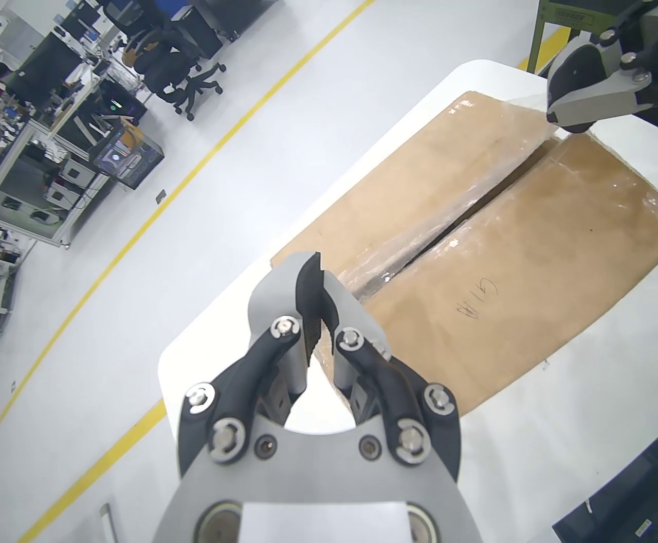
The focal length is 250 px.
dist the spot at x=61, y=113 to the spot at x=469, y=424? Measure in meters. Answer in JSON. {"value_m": 3.33}
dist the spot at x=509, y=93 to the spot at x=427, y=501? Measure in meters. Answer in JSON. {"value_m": 0.62}
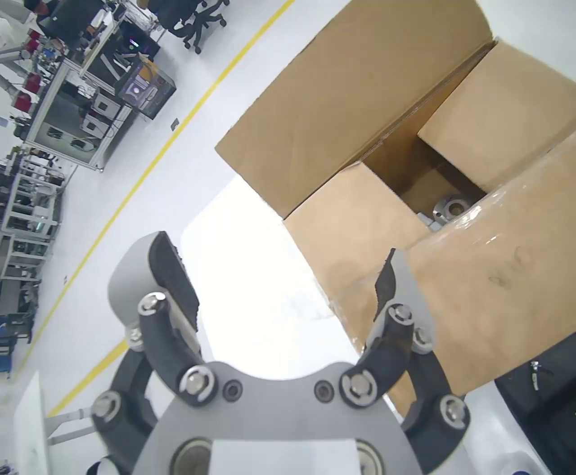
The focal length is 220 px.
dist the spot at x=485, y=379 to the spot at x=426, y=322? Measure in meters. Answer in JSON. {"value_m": 0.15}
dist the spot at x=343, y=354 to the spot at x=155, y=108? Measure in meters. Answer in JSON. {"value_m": 2.95}
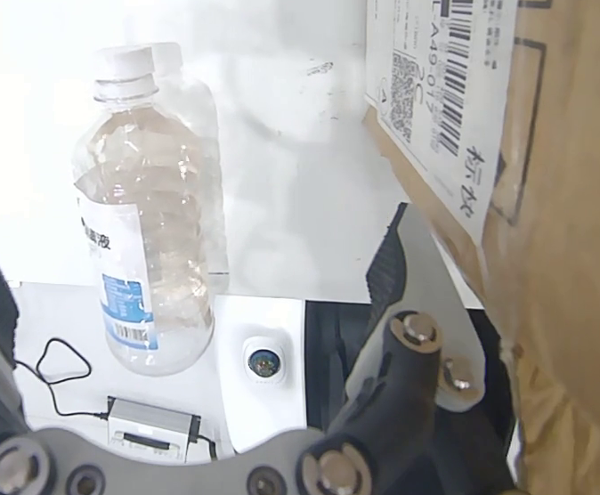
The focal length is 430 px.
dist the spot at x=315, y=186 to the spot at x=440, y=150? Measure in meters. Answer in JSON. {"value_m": 0.14}
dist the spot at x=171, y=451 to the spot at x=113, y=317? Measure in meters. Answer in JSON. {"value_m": 1.18}
